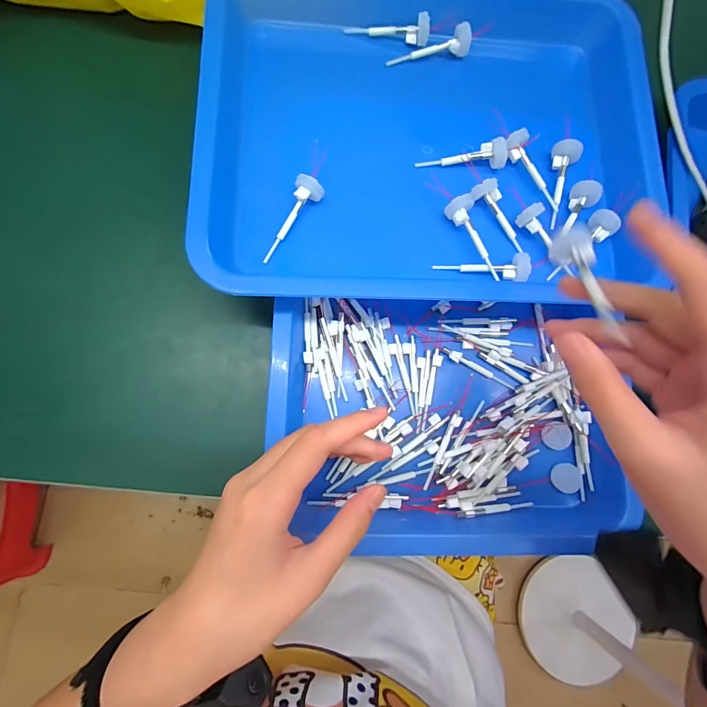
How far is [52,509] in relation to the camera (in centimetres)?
93.3

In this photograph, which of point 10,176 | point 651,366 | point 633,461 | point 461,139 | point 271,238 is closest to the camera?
point 633,461

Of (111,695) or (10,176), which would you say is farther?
(10,176)

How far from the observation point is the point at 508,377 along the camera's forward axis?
29.3cm

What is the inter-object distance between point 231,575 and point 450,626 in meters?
0.328

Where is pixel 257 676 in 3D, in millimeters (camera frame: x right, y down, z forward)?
(-59, 199, 227)

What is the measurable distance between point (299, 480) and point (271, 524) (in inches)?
0.88

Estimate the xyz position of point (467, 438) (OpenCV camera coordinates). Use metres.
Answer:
(0.087, 0.065, 0.282)

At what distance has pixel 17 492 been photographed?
2.611 ft

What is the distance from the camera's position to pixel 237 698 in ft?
0.712

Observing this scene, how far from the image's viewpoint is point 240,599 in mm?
167

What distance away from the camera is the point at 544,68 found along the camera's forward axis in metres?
0.309

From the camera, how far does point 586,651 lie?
3.125ft

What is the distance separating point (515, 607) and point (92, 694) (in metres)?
1.059

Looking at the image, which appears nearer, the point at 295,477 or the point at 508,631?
the point at 295,477

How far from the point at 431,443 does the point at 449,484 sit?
0.106 ft

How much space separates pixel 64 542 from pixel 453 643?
1.043 meters

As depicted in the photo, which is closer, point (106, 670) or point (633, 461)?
point (633, 461)

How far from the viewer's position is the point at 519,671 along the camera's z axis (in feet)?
3.246

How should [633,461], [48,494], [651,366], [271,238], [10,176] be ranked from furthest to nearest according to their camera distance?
[48,494], [10,176], [271,238], [651,366], [633,461]

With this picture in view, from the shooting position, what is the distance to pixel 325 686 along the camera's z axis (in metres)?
0.274

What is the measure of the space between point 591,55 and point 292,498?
0.402 metres

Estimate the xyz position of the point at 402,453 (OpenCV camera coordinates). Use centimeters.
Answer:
(3.7, 7.4, 27.5)
